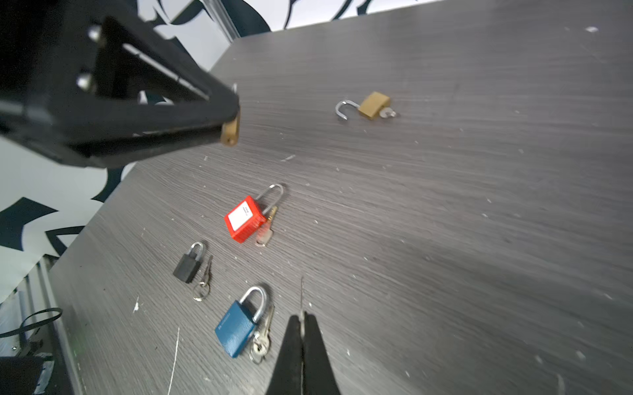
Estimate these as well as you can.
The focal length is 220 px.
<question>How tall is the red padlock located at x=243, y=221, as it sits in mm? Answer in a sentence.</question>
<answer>It stands 21 mm high.</answer>
